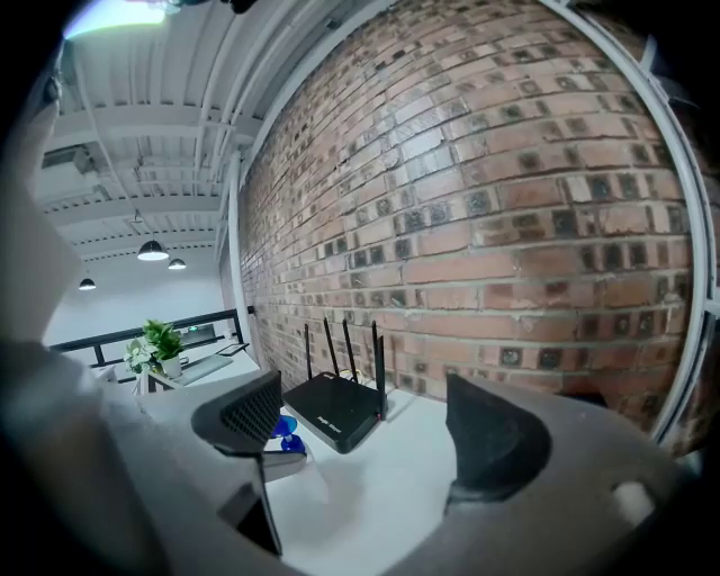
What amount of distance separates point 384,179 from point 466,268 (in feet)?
1.00

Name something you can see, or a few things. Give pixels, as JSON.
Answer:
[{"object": "white beamed ceiling", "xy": [147, 123]}]

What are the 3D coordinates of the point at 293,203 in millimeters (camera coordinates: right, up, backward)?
(-332, 411, -736)

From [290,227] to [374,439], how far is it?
0.87 metres

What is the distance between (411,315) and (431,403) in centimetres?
23.7

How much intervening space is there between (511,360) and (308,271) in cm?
71.5

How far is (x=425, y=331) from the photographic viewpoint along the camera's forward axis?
382mm

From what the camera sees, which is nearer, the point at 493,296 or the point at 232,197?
the point at 493,296

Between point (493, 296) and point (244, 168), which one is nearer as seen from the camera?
point (493, 296)

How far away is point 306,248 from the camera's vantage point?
689mm

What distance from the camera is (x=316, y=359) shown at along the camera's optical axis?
0.76 metres

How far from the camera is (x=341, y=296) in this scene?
1.879ft

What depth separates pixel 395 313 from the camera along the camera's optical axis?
43.5 centimetres

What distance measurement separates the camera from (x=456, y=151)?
27.3 cm

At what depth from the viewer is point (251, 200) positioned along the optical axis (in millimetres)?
1276

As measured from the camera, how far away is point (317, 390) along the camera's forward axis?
0.42m

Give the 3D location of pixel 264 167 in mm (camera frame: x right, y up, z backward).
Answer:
(-722, 903, -1004)

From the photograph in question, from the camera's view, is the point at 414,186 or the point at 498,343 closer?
the point at 498,343
